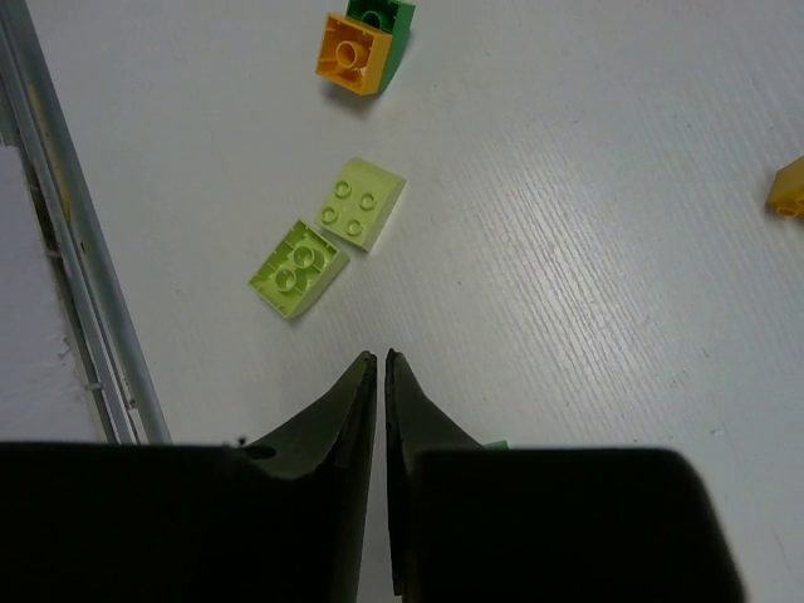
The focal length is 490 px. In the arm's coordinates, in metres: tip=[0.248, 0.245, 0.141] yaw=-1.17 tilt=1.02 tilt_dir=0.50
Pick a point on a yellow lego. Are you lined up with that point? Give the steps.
Yellow lego: pixel (353, 55)
Where the gripper would land, going straight down: (425, 367)
Offset right in the image ≈ -0.038 m
Offset up in the image ≈ 0.170 m
Image right, in the arm's axes = (cos(yaw), sin(yaw)) = (cos(-1.17), sin(-1.17)) = (0.390, -0.921)
Image up, in the arm's axes = (-sin(yaw), cos(yaw)) = (0.921, 0.390)
Move = offset right * image right + offset up * image up = -0.038 * (0.390, -0.921) + 0.170 * (0.921, 0.390) = (0.142, 0.101) m
New position = tip + move = (0.248, 0.245) + (0.142, 0.101) = (0.390, 0.346) m
Distance to move = sqrt(0.142^2 + 0.101^2) = 0.174 m
Lined up (within 0.02 m)? 0.174 >= 0.02, so no
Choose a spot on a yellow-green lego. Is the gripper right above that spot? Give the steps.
Yellow-green lego: pixel (305, 263)
Where the gripper would land, going straight down: (425, 367)
Offset right in the image ≈ -0.068 m
Offset up in the image ≈ 0.058 m
Image right, in the arm's axes = (cos(yaw), sin(yaw)) = (cos(-1.17), sin(-1.17)) = (0.390, -0.921)
Image up, in the arm's axes = (-sin(yaw), cos(yaw)) = (0.921, 0.390)
Move = offset right * image right + offset up * image up = -0.068 * (0.390, -0.921) + 0.058 * (0.921, 0.390) = (0.027, 0.085) m
New position = tip + move = (0.248, 0.245) + (0.027, 0.085) = (0.275, 0.330) m
Distance to move = sqrt(0.027^2 + 0.085^2) = 0.089 m
Lined up (within 0.02 m)? 0.089 >= 0.02, so no
